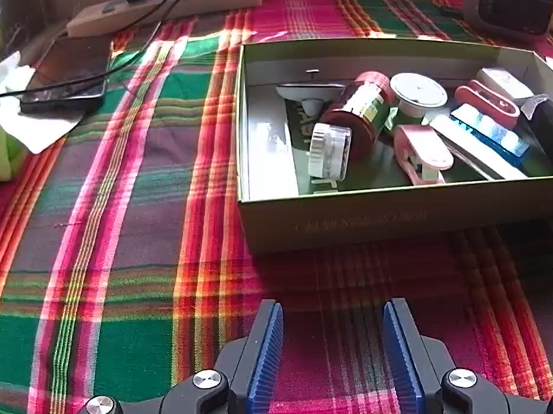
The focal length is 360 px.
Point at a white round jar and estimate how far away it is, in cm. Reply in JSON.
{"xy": [329, 150], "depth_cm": 17.3}
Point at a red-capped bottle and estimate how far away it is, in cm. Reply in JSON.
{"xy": [358, 109], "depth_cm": 18.1}
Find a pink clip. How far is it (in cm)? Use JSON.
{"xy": [422, 154], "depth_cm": 17.1}
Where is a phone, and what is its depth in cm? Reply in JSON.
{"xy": [74, 61], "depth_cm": 25.8}
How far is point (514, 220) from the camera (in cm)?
17.9
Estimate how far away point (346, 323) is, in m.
0.145
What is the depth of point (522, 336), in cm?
14.1
